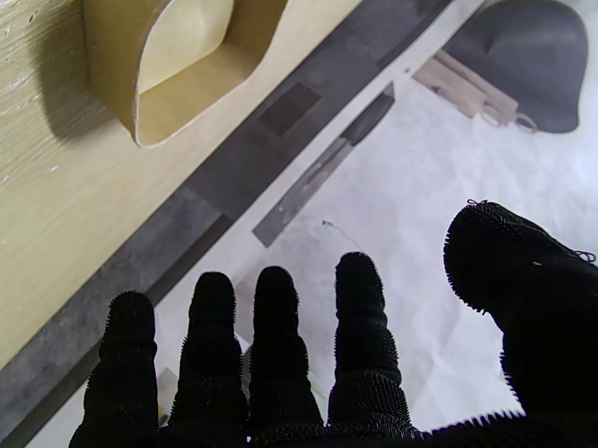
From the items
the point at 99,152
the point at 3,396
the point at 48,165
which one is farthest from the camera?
the point at 3,396

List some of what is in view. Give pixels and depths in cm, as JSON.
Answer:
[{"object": "container", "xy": [182, 63], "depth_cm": 27.4}]

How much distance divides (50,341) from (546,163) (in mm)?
874

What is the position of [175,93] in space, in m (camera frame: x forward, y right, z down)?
(0.265, -0.096, -0.102)

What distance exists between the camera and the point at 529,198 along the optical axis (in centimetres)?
63.7

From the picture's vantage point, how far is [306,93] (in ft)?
1.939

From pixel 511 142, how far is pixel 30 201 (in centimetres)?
77.0

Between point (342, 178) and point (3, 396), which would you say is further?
point (342, 178)

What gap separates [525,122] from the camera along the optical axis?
0.710 m

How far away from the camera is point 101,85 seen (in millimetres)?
200

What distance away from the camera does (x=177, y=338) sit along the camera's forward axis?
42.3cm

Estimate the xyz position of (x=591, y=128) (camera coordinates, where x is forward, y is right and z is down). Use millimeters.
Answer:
(755, 647, -211)

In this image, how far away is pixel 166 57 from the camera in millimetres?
251

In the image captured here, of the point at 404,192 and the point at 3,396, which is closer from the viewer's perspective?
the point at 3,396

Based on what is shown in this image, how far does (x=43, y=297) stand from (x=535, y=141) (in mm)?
860

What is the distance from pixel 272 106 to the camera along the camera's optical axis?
0.563m

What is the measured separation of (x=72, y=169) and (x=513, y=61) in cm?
90.5

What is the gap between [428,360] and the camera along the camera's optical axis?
0.472m
